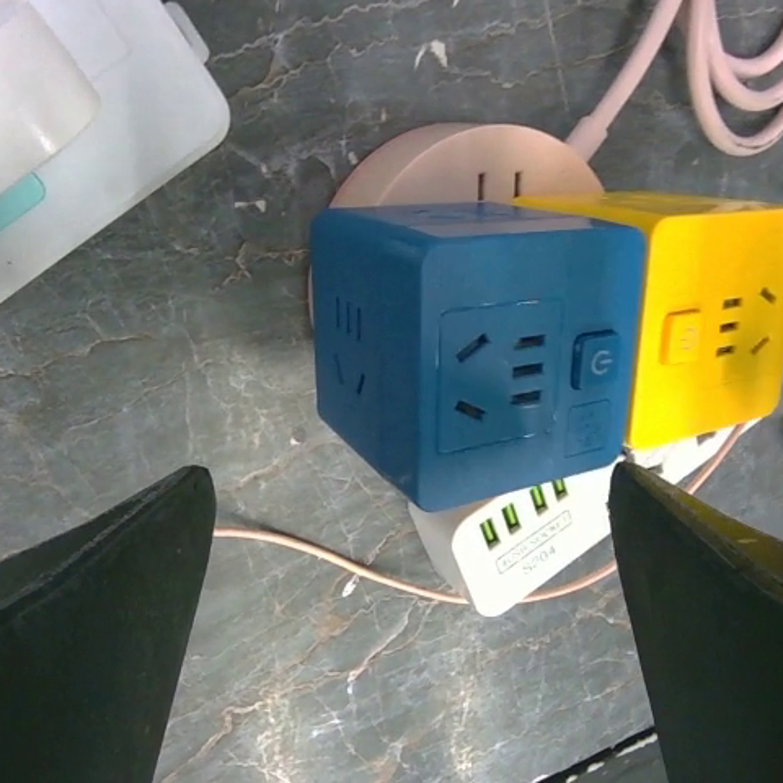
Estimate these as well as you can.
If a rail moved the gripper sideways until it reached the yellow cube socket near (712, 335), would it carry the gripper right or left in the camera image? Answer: right
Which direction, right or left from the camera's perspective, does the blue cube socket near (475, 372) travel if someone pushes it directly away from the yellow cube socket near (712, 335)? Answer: left
